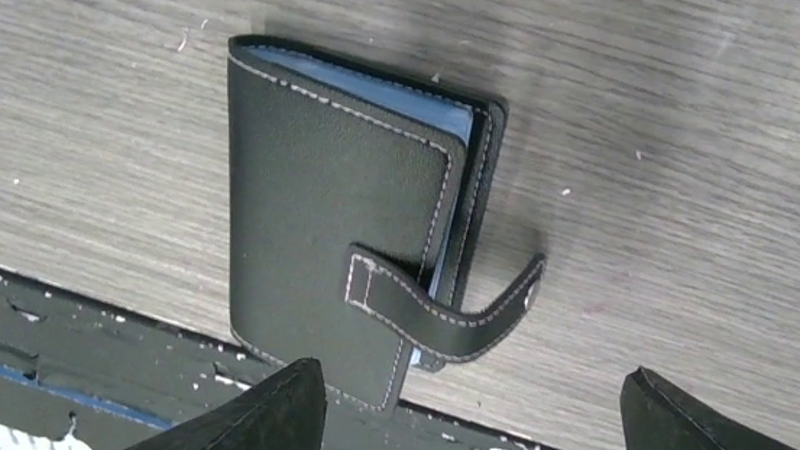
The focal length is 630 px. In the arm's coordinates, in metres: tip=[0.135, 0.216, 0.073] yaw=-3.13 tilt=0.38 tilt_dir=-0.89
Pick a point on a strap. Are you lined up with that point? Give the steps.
Strap: pixel (449, 333)
Going straight down, the gripper lands at: (503, 301)
Gap right in the image: about -0.013 m
Gap up in the image: about -0.007 m
Image right, in the arm's axes = (cos(yaw), sin(yaw)) = (cos(-3.13), sin(-3.13)) = (-1.000, -0.012)
Image up, in the arm's axes = (-sin(yaw), cos(yaw)) = (0.012, -1.000)
Move = gap right * image right + gap up * image up = -0.013 * (-1.000, -0.012) + (-0.007) * (0.012, -1.000) = (0.013, 0.007) m
Goal = tip + move = (0.135, 0.216) + (0.013, 0.007) = (0.148, 0.223) m
Distance to move = sqrt(0.013^2 + 0.007^2) = 0.015 m
Lined up (within 0.02 m)? 0.015 < 0.02, so yes
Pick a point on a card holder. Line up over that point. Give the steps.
Card holder: pixel (365, 145)
Going straight down, the gripper lands at: (503, 301)
Gap right in the image: about -0.039 m
Gap up in the image: about 0.041 m
Image right, in the arm's axes = (cos(yaw), sin(yaw)) = (cos(-3.13), sin(-3.13)) = (-1.000, -0.012)
Image up, in the arm's axes = (-sin(yaw), cos(yaw)) = (0.012, -1.000)
Move = gap right * image right + gap up * image up = -0.039 * (-1.000, -0.012) + 0.041 * (0.012, -1.000) = (0.039, -0.041) m
Goal = tip + move = (0.135, 0.216) + (0.039, -0.041) = (0.174, 0.175) m
Distance to move = sqrt(0.039^2 + (-0.041)^2) = 0.057 m
Lined up to begin with (within 0.02 m)? 0.057 >= 0.02, so no
